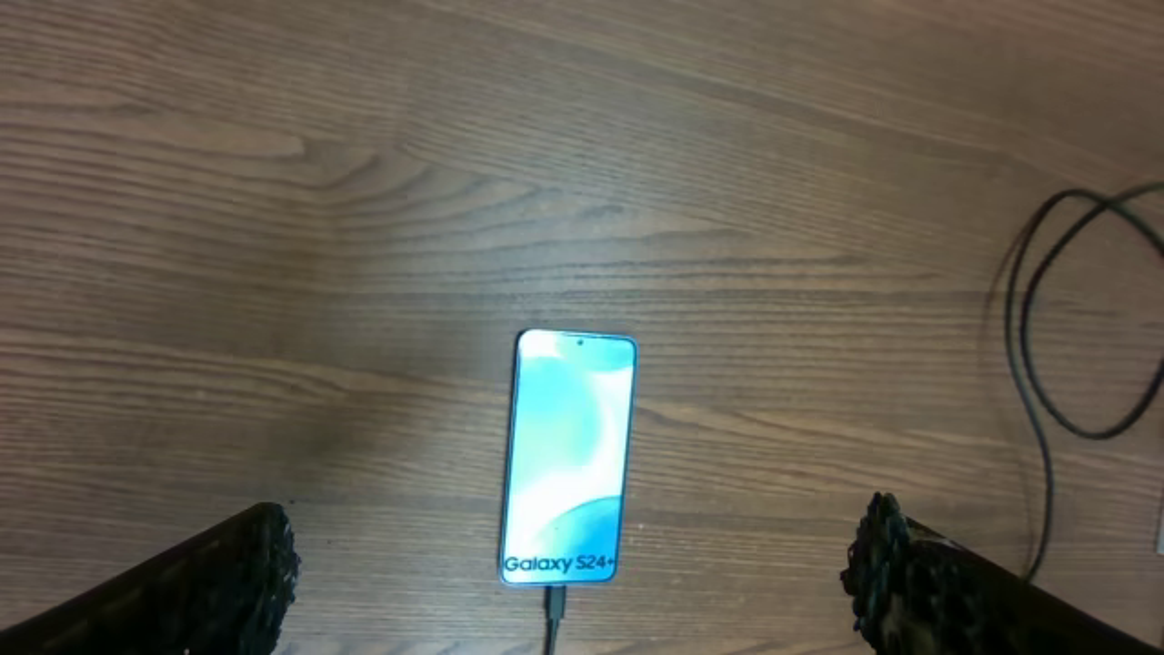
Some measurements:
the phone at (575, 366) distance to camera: 363 millimeters.
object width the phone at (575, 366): 74 millimeters.
